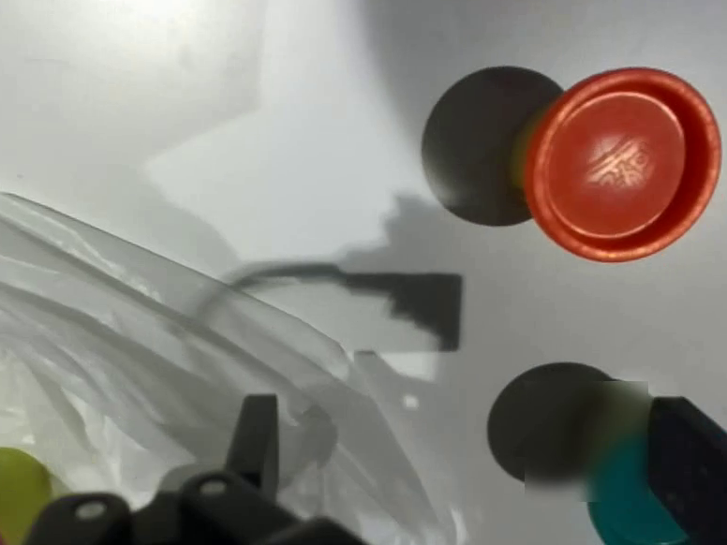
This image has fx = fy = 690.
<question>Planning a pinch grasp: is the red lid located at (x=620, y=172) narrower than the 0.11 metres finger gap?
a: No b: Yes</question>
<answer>b: Yes</answer>
